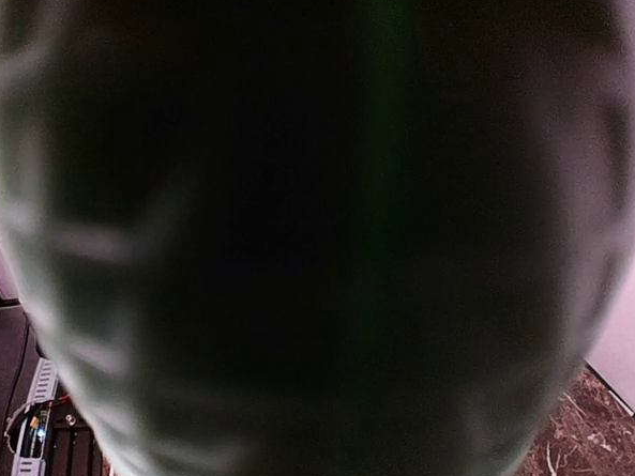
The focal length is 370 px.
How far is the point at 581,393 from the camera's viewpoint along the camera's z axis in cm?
41.8

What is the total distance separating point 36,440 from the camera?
321 millimetres

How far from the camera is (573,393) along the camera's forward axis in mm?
420

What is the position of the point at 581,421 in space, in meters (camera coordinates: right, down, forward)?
(0.372, 0.255, 0.375)

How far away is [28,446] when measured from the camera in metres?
0.31

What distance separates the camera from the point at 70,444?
13.00 inches

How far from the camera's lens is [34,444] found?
31.4cm

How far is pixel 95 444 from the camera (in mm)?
340

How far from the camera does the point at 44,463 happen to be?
0.972 ft

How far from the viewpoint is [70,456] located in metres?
0.32

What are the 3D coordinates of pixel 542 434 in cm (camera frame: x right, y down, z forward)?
(29.6, 25.6, 37.0)
